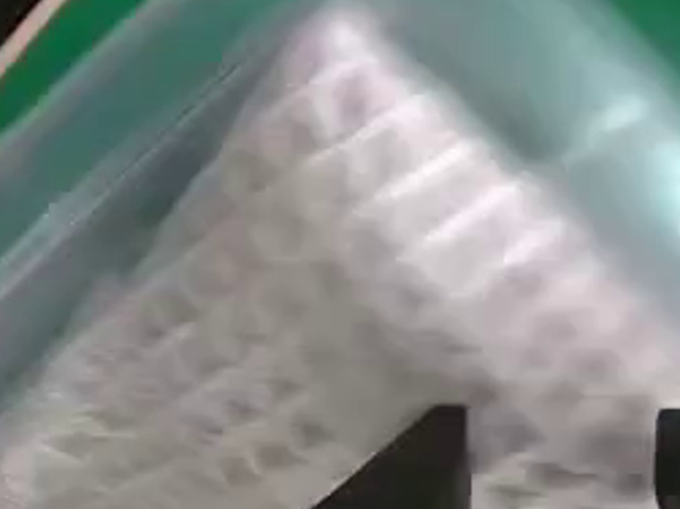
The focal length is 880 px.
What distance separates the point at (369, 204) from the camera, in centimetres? 13.2 centimetres
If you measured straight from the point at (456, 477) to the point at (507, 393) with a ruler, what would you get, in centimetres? 4.3 centimetres
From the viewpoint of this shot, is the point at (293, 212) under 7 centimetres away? No
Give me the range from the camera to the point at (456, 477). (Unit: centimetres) 8.6 centimetres
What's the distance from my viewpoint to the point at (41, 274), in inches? 10.3 inches
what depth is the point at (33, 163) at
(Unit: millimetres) 265 millimetres
